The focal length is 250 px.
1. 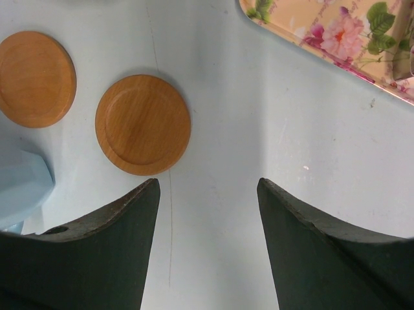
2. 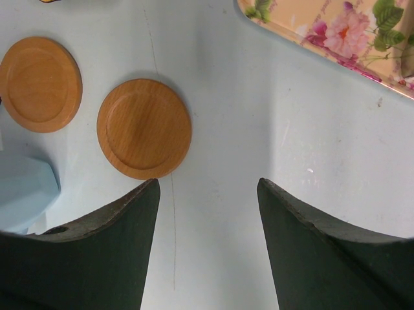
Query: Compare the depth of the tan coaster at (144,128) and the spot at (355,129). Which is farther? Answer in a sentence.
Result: Out of the tan coaster at (144,128) and the spot at (355,129), the one further from the camera is the tan coaster at (144,128).
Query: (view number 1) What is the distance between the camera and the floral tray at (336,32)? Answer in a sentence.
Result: Looking through the camera, the floral tray at (336,32) is about 19.2 cm away.
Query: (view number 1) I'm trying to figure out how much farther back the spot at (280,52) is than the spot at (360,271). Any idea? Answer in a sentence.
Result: The spot at (280,52) is more remote from the camera than the spot at (360,271) by 15.0 cm.
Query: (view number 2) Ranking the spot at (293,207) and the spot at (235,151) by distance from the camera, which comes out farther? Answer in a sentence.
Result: Comparing the spot at (235,151) and the spot at (293,207), the more distant object is the spot at (235,151).
